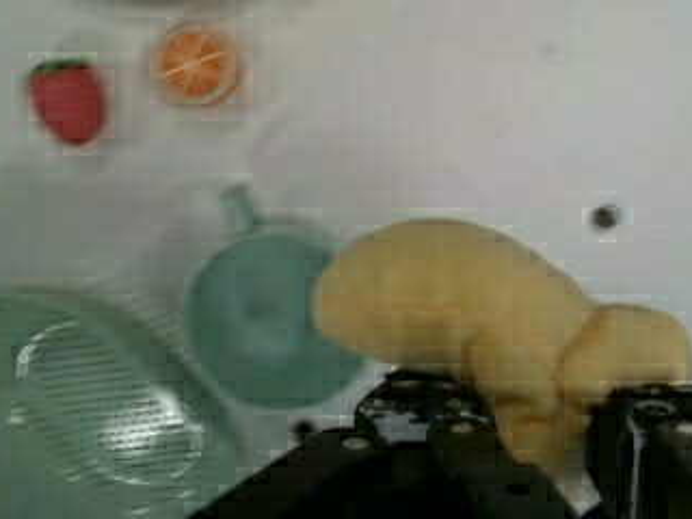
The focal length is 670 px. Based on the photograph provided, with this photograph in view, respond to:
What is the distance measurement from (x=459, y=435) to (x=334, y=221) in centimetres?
37.7

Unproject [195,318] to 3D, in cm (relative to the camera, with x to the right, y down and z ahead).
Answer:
(-10.5, 4.2, 47.5)

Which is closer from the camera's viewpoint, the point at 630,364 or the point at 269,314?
the point at 630,364

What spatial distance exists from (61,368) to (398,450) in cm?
42.9

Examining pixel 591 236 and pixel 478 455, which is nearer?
pixel 478 455

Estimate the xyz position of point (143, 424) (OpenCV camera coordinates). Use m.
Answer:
(-0.142, 0.116, 0.477)

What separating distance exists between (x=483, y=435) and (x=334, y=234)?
374 millimetres

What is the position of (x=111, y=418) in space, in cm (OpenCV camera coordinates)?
(-16.5, 11.2, 48.0)

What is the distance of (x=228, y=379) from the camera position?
46.6 centimetres

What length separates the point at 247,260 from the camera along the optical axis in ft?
1.566

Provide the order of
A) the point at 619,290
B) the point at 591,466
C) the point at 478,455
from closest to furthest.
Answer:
the point at 478,455
the point at 591,466
the point at 619,290

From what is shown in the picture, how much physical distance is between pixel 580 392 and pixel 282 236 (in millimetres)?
357

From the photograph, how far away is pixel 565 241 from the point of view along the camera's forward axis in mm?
465

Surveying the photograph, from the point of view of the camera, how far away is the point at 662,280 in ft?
1.491

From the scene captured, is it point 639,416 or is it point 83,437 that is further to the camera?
point 83,437

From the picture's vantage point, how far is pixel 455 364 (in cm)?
14.9

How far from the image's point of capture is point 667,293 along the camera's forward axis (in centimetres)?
45.3

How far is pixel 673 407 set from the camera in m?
0.125

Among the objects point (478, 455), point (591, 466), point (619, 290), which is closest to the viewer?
point (478, 455)

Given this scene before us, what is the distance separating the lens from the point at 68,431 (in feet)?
1.586

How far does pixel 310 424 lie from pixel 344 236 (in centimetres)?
13.4

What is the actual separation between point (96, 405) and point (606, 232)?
1.247 ft

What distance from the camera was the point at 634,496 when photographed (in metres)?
0.125
